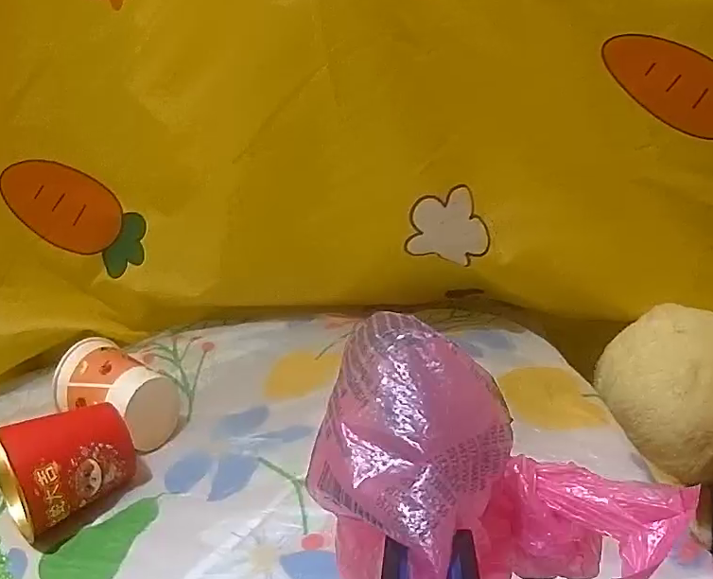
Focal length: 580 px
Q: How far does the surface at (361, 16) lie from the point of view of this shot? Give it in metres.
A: 0.362 m from the camera.
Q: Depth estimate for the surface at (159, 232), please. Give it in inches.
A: Somewhere near 19.7 in.
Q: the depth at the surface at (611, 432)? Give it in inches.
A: Around 12.9 in.
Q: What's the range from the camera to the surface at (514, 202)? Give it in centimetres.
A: I'd say 43.2 cm.
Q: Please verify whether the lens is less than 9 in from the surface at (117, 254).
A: No.
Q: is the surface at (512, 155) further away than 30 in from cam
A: No.
